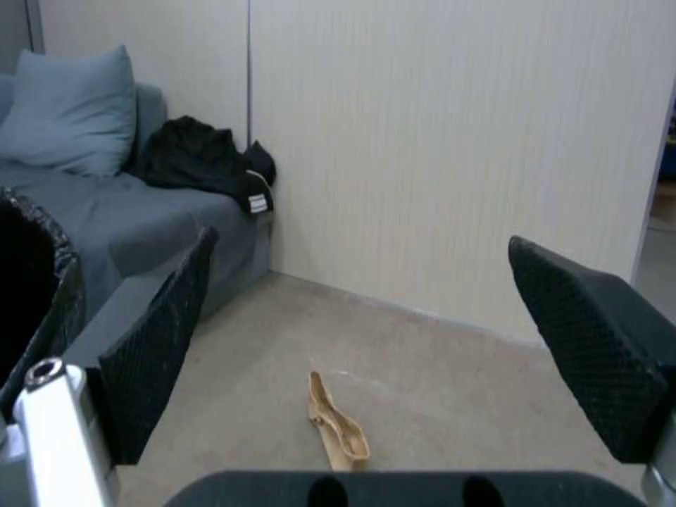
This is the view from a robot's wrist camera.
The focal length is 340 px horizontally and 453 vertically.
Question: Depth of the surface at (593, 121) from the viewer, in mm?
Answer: 968 mm.

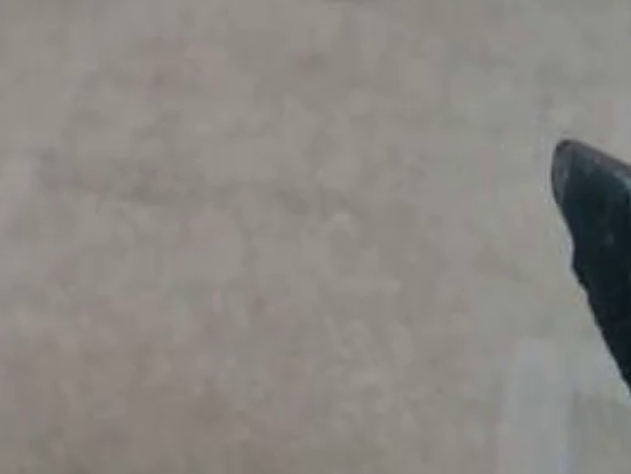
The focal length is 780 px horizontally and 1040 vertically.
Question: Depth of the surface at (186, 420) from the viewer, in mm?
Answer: 623 mm.

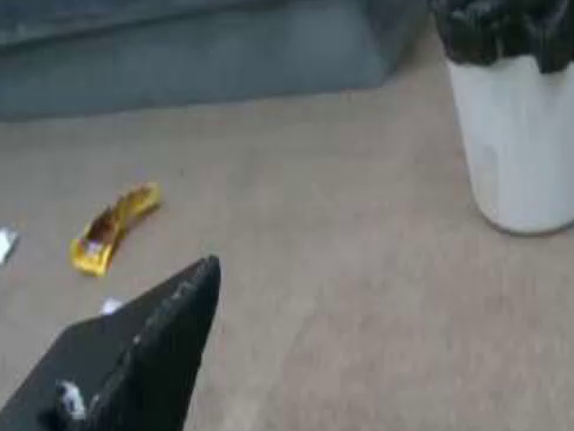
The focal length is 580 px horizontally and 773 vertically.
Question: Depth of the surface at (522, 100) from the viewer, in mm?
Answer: 691 mm.

